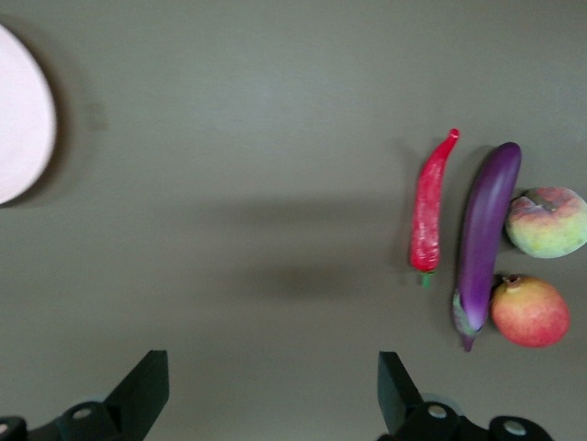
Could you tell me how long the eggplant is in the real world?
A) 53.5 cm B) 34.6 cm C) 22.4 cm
C) 22.4 cm
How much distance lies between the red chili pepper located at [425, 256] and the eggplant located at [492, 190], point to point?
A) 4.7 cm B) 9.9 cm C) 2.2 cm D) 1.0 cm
B) 9.9 cm
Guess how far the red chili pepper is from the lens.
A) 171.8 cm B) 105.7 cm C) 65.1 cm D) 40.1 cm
D) 40.1 cm
